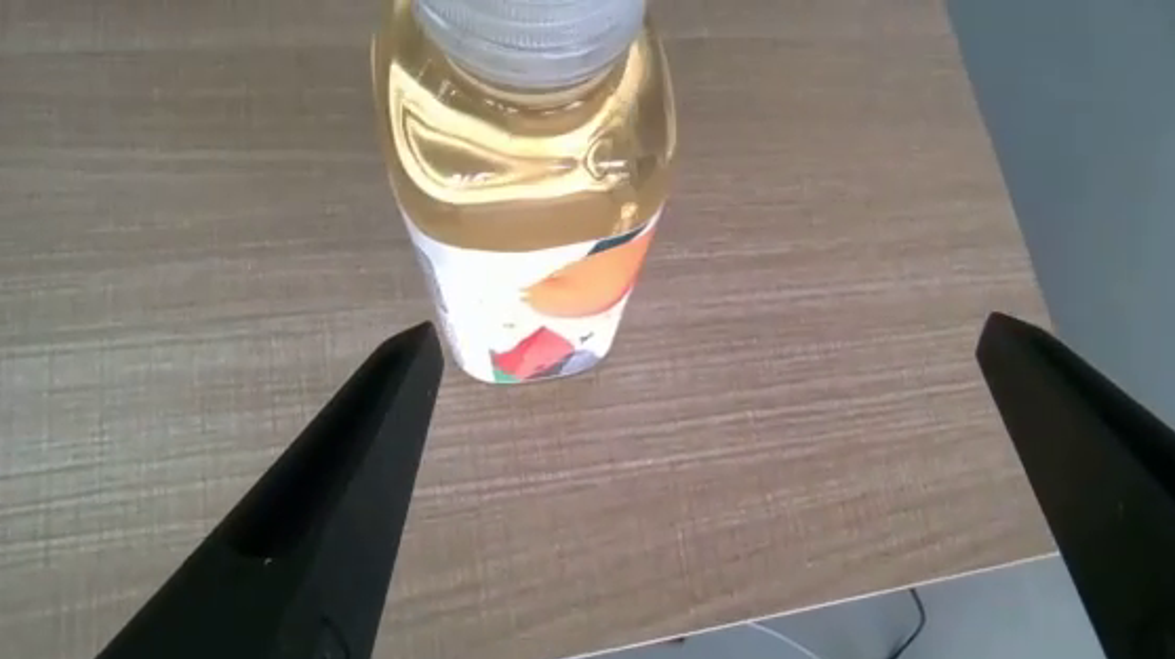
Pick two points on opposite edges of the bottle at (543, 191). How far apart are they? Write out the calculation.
Physical size ≈ 5.3 cm
Opposite edges: (394, 191), (666, 191)
Apparent size = 666 − 394 = 272 px
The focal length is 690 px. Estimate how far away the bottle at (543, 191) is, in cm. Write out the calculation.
Distance from the camera = focal length × physical size / apparent size = 690 × 5.3 / 272 = 13.4 cm
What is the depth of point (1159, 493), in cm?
7.9
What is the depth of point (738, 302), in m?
0.288
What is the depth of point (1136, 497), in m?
0.082
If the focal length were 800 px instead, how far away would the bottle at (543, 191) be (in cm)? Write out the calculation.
Distance from the camera = focal length × physical size / apparent size = 800 × 5.3 / 272 = 15.6 cm
